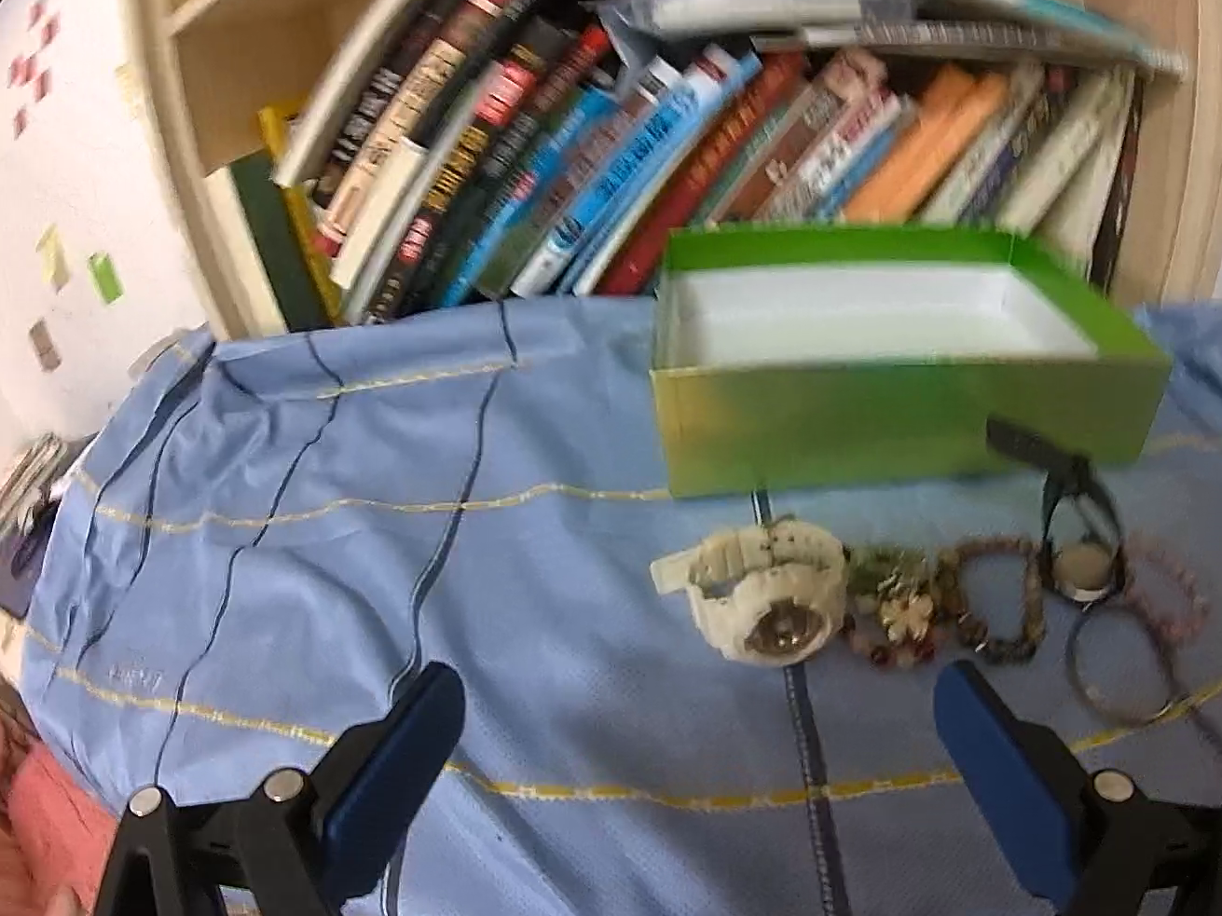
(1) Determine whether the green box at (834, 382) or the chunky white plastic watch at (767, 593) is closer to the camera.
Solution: the chunky white plastic watch
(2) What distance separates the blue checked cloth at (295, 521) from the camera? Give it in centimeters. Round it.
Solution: around 31cm
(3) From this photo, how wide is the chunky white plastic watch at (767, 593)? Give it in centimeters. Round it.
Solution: around 6cm
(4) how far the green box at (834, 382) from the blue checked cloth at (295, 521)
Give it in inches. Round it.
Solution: around 13in
